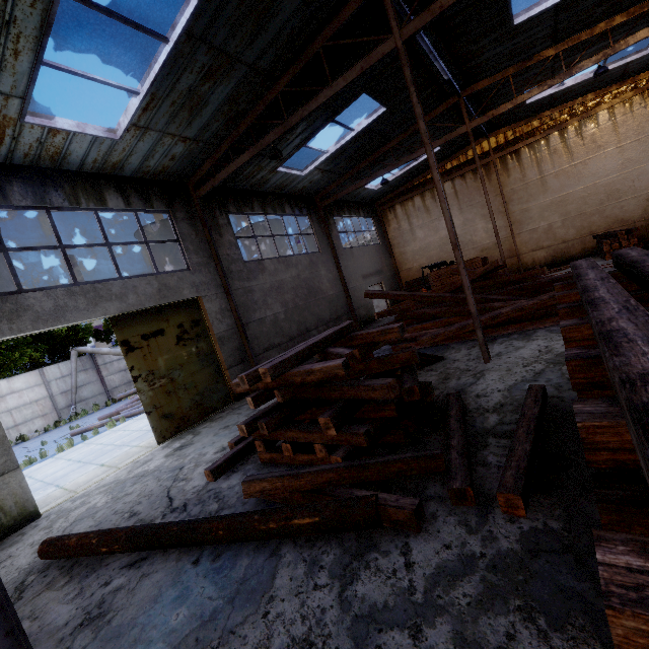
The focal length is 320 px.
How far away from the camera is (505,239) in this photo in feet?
67.5

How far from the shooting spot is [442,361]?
8.66 metres

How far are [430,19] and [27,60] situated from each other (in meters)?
7.55

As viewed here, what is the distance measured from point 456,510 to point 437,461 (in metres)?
0.69

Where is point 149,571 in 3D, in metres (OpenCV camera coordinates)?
(-2.25, 3.17, 4.17)

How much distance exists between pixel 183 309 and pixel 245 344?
2523 millimetres

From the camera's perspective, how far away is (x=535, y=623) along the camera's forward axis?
2.32 meters

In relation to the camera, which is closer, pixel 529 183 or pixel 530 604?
pixel 530 604

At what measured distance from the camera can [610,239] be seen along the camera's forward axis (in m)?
15.4

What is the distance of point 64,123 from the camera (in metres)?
7.38

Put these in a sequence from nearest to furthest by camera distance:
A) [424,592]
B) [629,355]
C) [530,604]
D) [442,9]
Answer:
[629,355], [530,604], [424,592], [442,9]

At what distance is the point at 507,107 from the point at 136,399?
21856 millimetres

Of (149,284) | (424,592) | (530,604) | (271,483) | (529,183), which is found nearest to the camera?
(530,604)

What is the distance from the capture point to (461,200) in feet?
70.0

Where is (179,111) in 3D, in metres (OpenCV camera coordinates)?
(-3.68, -5.44, 8.27)

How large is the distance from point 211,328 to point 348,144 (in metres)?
9.47

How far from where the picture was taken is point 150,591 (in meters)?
3.82

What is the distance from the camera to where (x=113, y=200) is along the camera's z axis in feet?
30.9

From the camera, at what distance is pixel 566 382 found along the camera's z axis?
5.51m

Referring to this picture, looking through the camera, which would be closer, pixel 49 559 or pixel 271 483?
pixel 271 483

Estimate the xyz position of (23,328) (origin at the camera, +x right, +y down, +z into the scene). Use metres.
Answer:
(-6.79, 0.08, 7.33)

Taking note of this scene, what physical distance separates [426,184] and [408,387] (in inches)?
825

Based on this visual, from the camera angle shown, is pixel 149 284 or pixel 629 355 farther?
pixel 149 284
